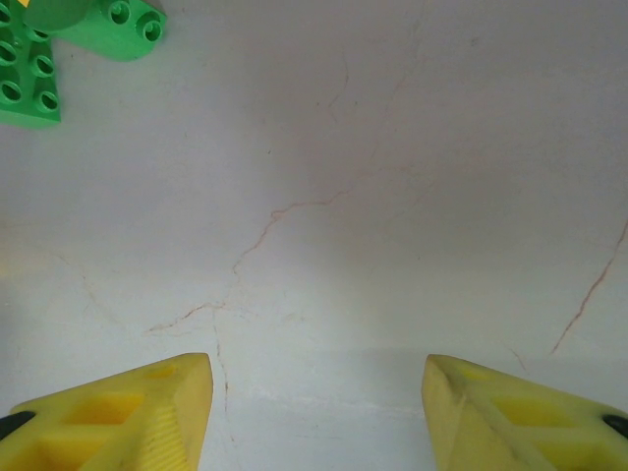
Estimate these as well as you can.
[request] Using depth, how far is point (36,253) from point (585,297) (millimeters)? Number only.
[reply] 239
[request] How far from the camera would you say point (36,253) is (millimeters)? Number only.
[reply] 197
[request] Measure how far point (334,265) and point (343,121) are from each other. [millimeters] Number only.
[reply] 52
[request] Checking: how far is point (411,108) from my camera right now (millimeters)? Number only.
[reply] 128
